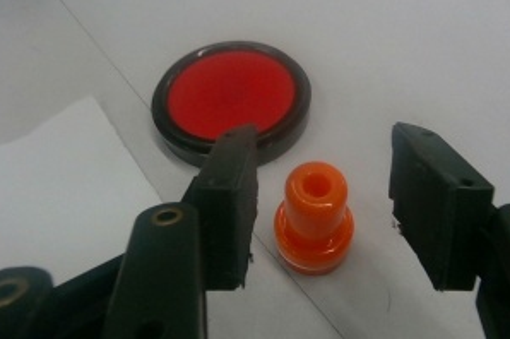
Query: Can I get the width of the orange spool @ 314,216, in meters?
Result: 0.025 meters
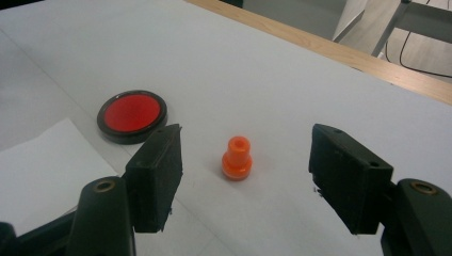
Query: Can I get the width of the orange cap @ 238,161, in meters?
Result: 0.024 meters
